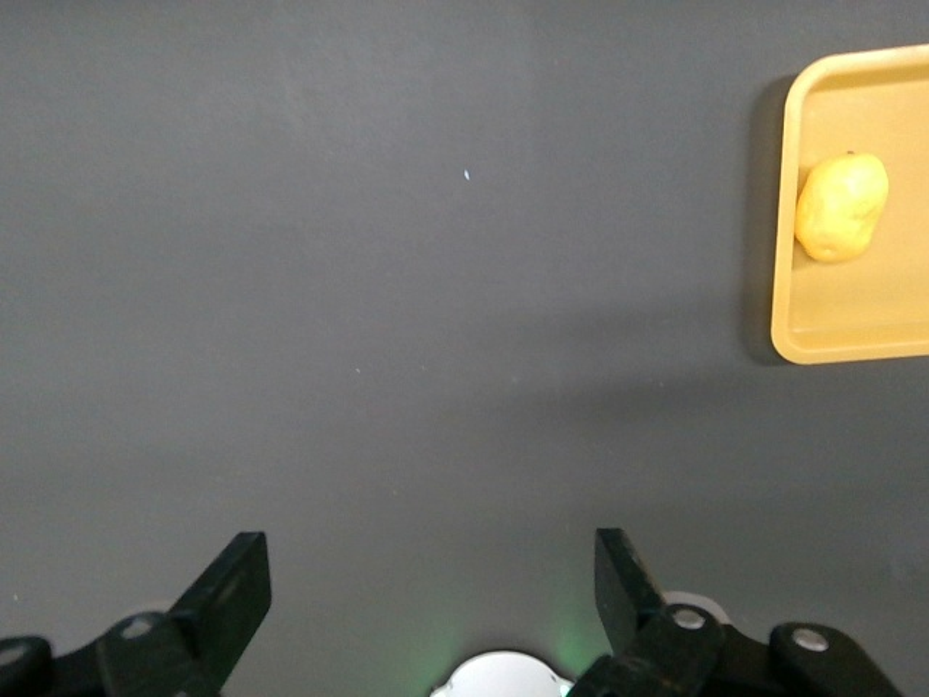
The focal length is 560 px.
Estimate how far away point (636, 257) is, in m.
0.526
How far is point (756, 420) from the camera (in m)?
0.569
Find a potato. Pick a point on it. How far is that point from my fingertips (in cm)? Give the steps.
Where the fingertips would meet: at (433, 567), depth ≈ 16.4 cm
Potato: at (841, 208), depth ≈ 46.3 cm
Forward = object depth - fingertip depth = 46.3 - 16.4 = 29.9 cm
Right of the fingertips ≈ 32.0 cm
Down from the fingertips ≈ -18.4 cm
Total distance = sqrt(forward^2 + right^2 + down^2) = sqrt(29.9^2 + 32.0^2 + (-18.4)^2) = 47.5 cm
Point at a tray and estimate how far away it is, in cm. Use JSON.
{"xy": [871, 312], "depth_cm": 53.3}
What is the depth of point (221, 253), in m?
0.537
